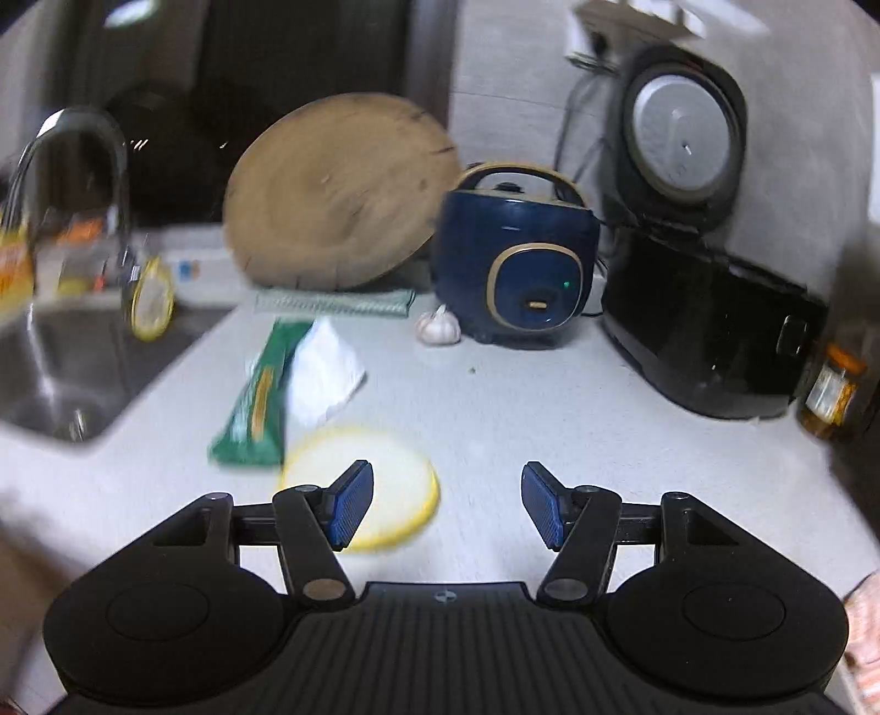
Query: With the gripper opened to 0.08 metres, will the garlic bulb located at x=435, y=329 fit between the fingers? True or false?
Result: true
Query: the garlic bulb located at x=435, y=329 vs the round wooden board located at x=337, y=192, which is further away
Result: round wooden board
